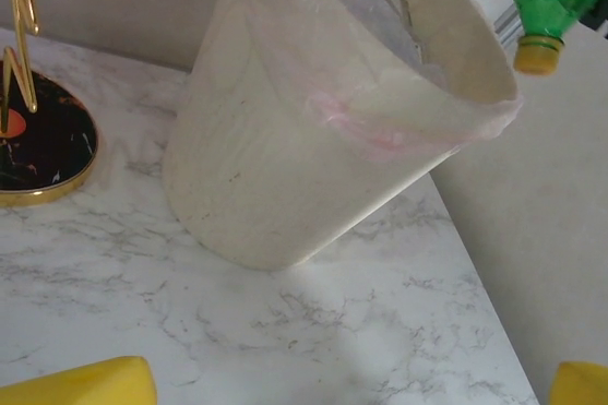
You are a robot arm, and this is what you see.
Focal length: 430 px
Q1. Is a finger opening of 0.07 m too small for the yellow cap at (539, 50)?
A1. no

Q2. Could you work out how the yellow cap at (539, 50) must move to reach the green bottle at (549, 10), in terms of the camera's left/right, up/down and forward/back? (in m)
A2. right: 0.003 m, up: 0.024 m and back: 0.009 m

